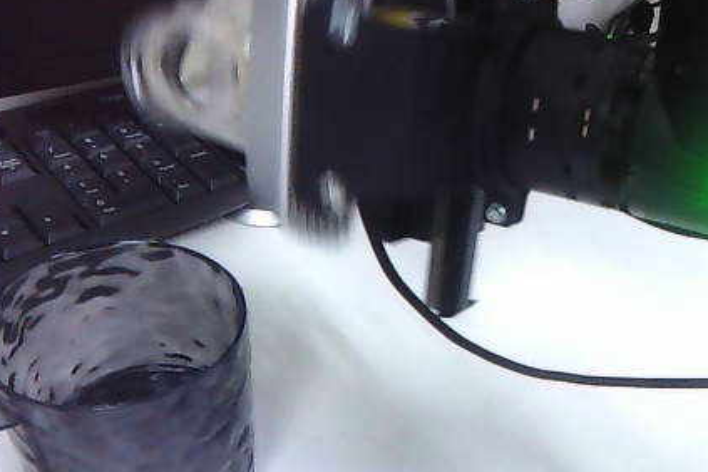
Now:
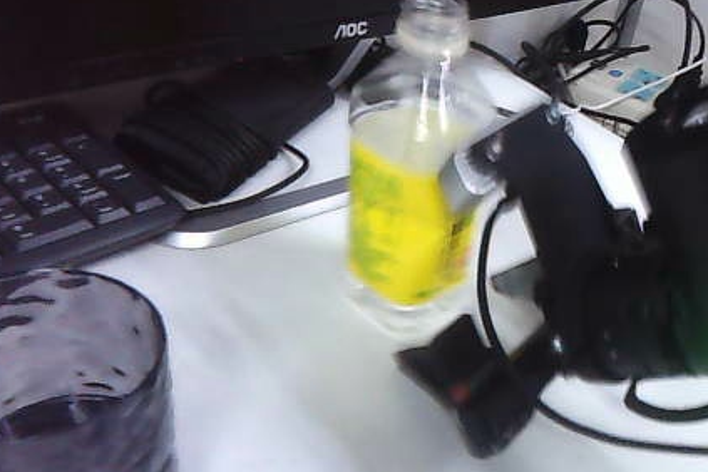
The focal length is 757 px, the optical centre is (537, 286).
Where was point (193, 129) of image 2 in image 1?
hidden
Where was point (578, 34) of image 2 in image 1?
[644, 15]
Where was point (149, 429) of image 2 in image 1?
[229, 400]
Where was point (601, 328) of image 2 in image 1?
moved
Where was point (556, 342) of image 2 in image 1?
moved
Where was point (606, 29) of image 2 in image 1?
hidden
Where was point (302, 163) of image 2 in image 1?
hidden
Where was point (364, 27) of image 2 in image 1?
hidden
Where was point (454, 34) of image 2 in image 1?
hidden
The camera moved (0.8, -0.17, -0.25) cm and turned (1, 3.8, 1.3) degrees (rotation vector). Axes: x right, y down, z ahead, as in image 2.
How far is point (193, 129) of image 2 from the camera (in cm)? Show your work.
Match in image 1: hidden, so can't triangulate
Depth ~ 44.7 cm
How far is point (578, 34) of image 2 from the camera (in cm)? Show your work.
Match in image 1: (644, 15)
Lens distortion: small
Corrected for the turn = (644, 15) rotated by (-1, -3.8, -1.3) degrees = (587, 30)
Disparity in x = 587 - 578 = 9 px, too small to triangulate
Depth ~ 78.4 cm
